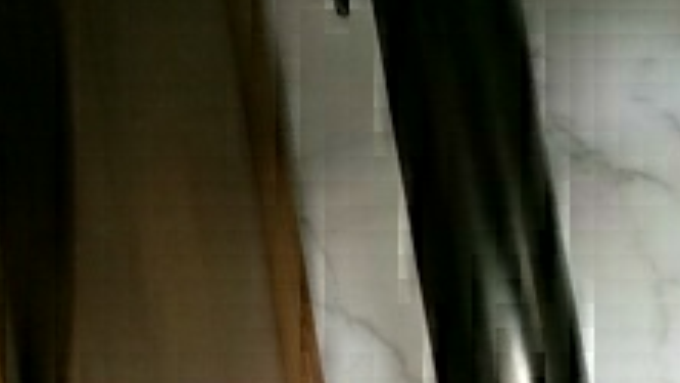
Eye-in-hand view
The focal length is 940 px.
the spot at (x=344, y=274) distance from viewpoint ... 8.5 inches
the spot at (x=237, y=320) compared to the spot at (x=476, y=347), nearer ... The spot at (x=476, y=347)
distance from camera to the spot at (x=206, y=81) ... 6.9 inches
